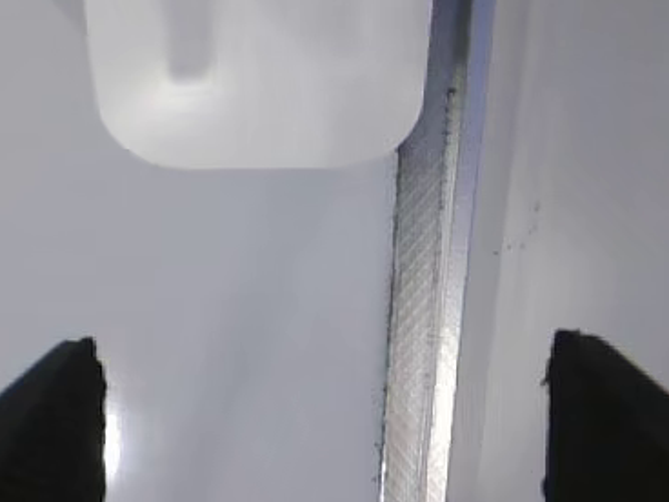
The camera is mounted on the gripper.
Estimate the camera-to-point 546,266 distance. 223 millimetres
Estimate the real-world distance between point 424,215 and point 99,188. 75 millimetres
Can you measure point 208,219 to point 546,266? 85 millimetres
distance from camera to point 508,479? 251 millimetres
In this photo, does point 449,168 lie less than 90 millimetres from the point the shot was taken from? no
